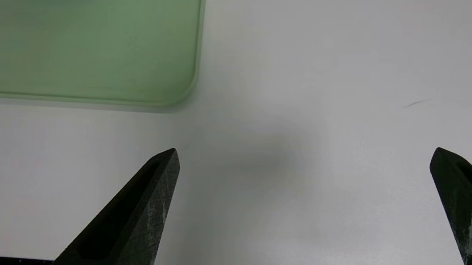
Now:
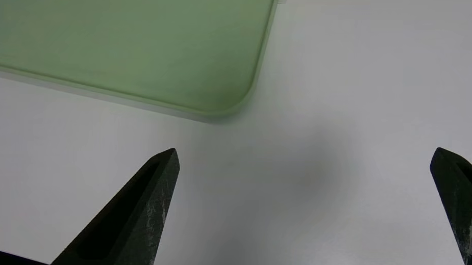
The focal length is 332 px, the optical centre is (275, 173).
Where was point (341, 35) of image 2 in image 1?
[265, 19]
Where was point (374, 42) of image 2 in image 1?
[294, 21]
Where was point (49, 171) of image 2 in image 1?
[23, 179]
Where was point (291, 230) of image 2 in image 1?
[248, 192]
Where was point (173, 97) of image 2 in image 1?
[126, 95]
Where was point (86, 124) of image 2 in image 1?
[50, 131]
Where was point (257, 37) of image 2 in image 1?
[192, 31]
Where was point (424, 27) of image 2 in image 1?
[334, 3]
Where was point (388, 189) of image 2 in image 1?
[324, 144]
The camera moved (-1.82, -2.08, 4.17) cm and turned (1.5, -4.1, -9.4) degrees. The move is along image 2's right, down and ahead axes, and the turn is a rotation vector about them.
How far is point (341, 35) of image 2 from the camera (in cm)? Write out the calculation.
In image 1: (265, 19)
Lens distortion: small
Without the rotation = (265, 19) rotated by (-1.5, 4.1, 9.4) degrees = (313, 31)
Shift in x = 313 − 341 = -28 px
Pixels from centre = 313 − 275 = 38 px
Depth = (focal length × move right − pixels from centre × move ahead) ÷ shift = (332 × (-1.82) − 38 × 4.17) ÷ (-28) = (-604.24 − 158.46) ÷ (-28) = -762.7 ÷ (-28) = 27.2 cm
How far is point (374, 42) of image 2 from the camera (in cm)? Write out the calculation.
In image 1: (294, 21)
Lens distortion: small
Without the rotation = (294, 21) rotated by (-1.5, 4.1, 9.4) degrees = (341, 37)
Shift in x = 341 − 374 = -33 px
Pixels from centre = 341 − 275 = 66 px
Depth = (focal length × move right − pixels from centre × move ahead) ÷ shift = (332 × (-1.82) − 66 × 4.17) ÷ (-33) = (-604.24 − 275.22) ÷ (-33) = -879.46 ÷ (-33) = 26.7 cm
